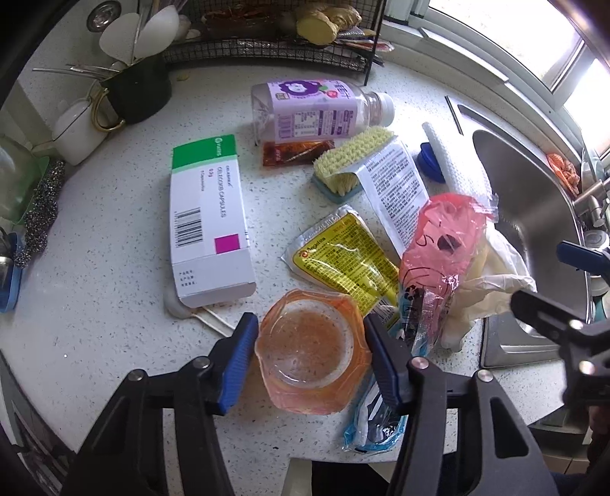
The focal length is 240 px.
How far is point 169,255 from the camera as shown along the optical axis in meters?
0.158

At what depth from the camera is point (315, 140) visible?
0.183 m

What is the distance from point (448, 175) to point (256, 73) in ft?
0.908

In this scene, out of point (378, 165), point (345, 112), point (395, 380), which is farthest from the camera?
point (345, 112)

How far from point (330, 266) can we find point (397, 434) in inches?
5.26

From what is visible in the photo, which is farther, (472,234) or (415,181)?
(415,181)

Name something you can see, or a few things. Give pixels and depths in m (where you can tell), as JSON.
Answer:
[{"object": "speckled countertop", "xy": [106, 289]}, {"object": "pink wrapper", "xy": [438, 248], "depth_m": 0.128}, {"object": "blue-edged clear packet", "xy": [376, 424]}, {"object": "orange plastic cup", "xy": [311, 345], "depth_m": 0.105}, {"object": "yellow sachet", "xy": [341, 260], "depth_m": 0.162}, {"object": "purple-labelled bottle", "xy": [313, 111], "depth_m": 0.157}]

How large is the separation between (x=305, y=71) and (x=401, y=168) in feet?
0.756

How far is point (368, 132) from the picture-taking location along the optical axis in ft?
0.592

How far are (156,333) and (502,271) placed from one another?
245 millimetres

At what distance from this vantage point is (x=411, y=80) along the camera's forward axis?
0.280 metres

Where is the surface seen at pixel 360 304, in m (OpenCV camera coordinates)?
(0.035, 0.033, 0.152)

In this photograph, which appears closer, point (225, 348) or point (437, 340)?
point (225, 348)

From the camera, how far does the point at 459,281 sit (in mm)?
132

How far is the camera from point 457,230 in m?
0.112

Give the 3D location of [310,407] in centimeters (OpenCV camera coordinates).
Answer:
(0.1, 7.3, 9.5)

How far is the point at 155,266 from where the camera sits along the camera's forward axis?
0.506ft

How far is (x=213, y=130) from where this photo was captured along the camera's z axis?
20.1 cm
